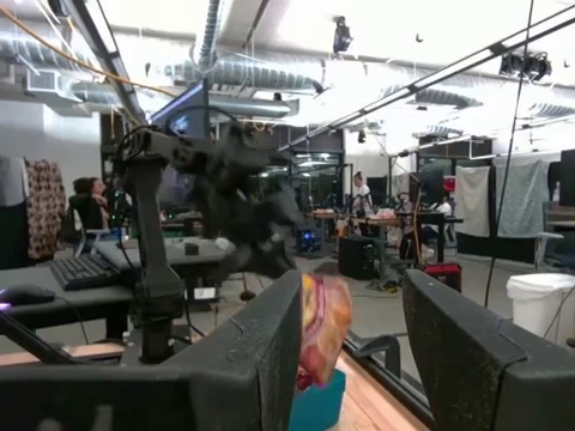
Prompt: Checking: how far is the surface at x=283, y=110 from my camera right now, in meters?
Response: 5.50 m

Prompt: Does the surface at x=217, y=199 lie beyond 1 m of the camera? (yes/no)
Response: no

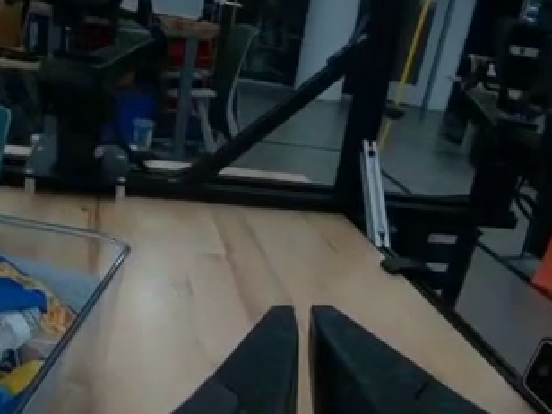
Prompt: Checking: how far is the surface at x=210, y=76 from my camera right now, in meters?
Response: 3.27 m

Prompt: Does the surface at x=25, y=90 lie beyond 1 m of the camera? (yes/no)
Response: yes

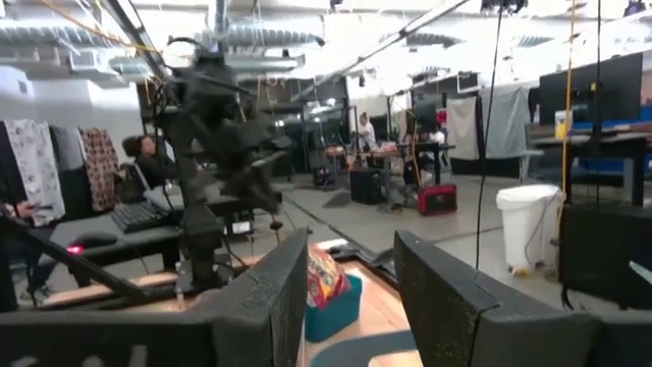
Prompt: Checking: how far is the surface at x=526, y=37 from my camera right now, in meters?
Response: 5.00 m

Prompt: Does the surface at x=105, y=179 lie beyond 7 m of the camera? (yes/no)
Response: no

